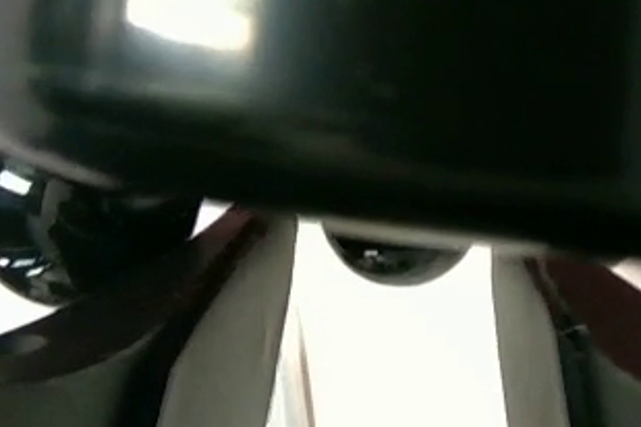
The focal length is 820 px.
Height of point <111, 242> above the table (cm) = 15.0
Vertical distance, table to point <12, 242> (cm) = 16.0
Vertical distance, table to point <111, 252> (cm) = 15.0
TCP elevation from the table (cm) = 9.5
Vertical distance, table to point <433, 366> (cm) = 0.0
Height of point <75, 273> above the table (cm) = 15.3
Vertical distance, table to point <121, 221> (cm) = 14.9
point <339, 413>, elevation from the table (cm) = 0.0
